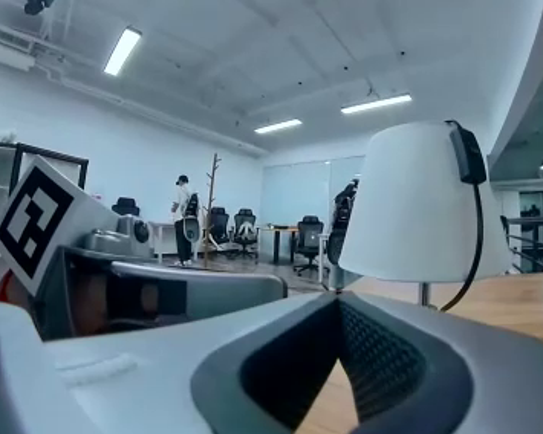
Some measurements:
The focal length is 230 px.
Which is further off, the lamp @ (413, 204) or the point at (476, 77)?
the point at (476, 77)
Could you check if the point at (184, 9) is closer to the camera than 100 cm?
no
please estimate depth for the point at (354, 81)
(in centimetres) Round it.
366 cm
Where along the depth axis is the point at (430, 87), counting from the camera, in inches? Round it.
125 in
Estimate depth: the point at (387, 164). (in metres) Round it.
0.22 m
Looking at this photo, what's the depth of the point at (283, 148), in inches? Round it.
222 in
